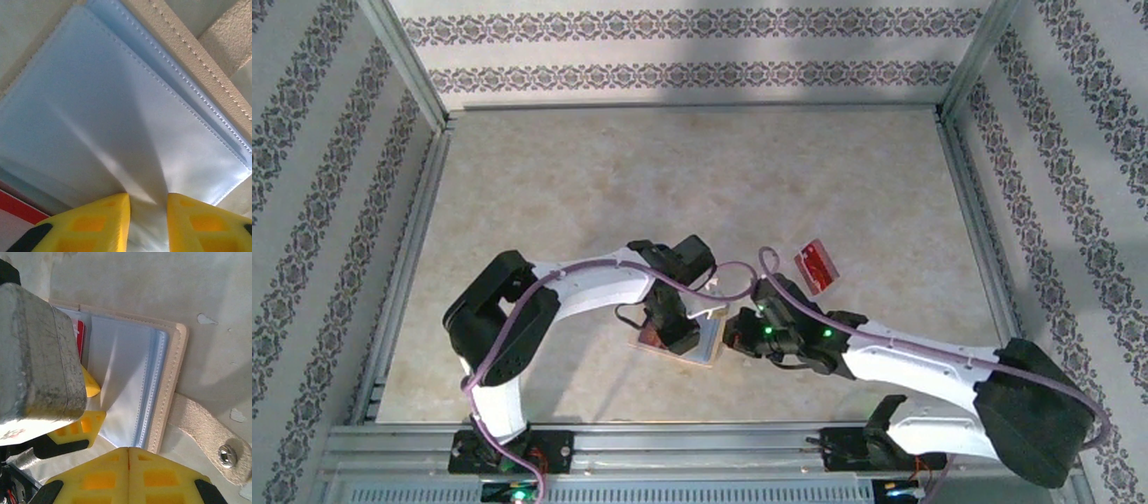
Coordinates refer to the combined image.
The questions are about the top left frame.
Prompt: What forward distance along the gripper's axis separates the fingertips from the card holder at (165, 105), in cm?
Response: 0.7 centimetres

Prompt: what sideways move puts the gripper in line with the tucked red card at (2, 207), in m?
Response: Left 0.055 metres

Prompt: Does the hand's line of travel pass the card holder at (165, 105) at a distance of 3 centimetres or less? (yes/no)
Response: No

